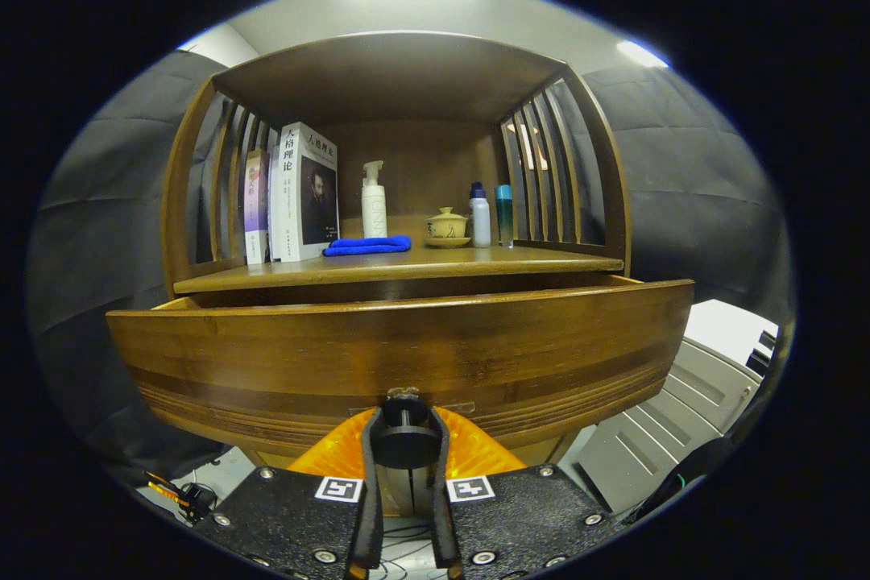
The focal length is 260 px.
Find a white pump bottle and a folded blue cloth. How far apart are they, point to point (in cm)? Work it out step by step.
White pump bottle: at (374, 201), depth ≈ 43.5 cm
Folded blue cloth: at (366, 245), depth ≈ 41.9 cm
Gap in the image plane ≈ 9.7 cm
Depth gap = 43.5 − 41.9 = 1.6 cm
Straight-line distance = √(gap in the image plane² + depth gap²) = √(9.7² + 1.6²) = 9.8 cm
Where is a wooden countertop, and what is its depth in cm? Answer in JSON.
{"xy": [398, 266], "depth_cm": 23.2}
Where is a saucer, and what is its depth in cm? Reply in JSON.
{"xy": [448, 243], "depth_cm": 44.5}
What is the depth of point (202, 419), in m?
0.153
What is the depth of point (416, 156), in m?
0.509
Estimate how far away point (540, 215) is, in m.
0.418
